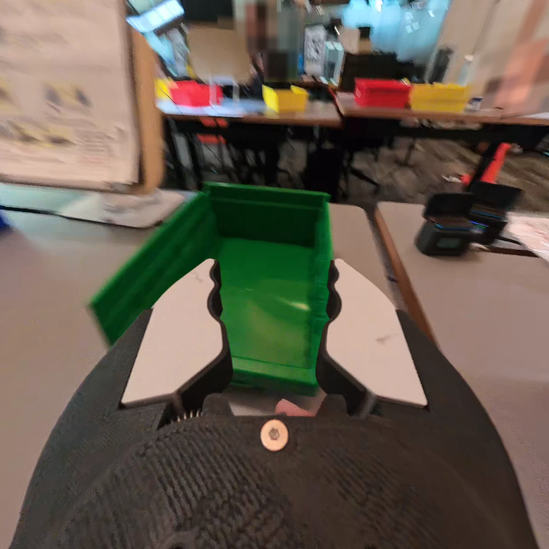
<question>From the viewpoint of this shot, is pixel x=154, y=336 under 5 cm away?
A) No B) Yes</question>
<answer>A)</answer>
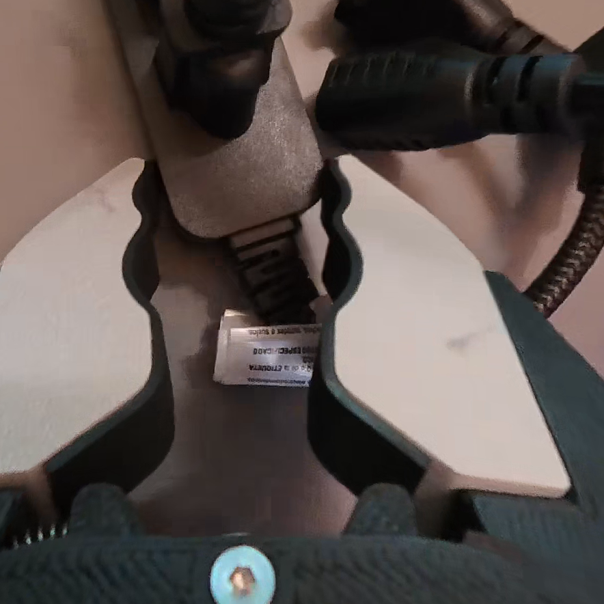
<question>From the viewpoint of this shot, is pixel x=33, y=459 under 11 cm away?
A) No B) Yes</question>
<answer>B)</answer>
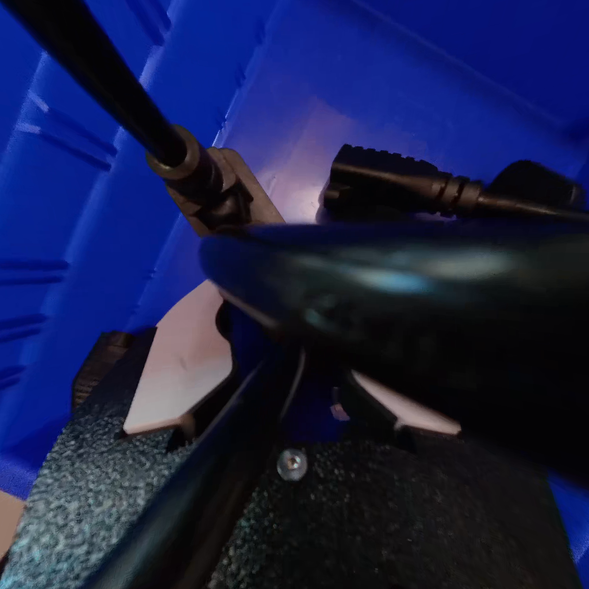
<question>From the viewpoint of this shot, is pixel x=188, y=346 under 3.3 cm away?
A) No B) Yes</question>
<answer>A)</answer>
